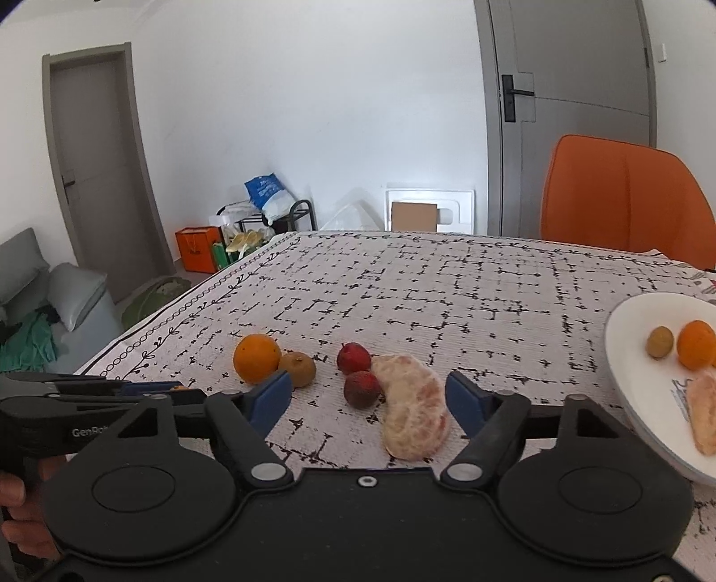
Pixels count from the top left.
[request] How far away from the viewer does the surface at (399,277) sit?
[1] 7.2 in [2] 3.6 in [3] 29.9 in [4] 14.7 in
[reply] [4]
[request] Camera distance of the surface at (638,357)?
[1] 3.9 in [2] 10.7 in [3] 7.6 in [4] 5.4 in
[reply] [3]
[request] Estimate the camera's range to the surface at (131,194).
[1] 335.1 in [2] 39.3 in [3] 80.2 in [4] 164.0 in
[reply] [3]
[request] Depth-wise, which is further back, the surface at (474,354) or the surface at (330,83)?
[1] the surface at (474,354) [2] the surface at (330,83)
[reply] [2]
